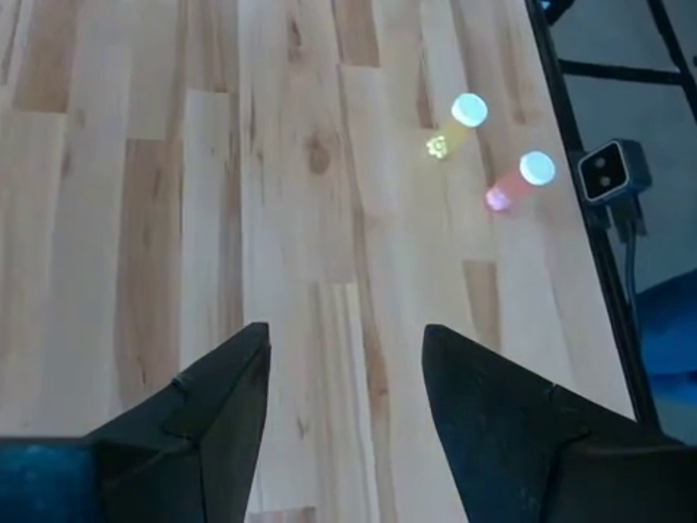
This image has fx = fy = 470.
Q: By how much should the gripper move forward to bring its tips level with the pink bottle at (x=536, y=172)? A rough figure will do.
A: 271 mm more.
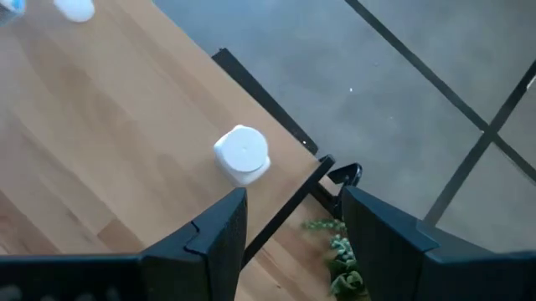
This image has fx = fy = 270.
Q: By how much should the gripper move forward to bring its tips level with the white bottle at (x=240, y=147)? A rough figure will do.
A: 117 mm more.
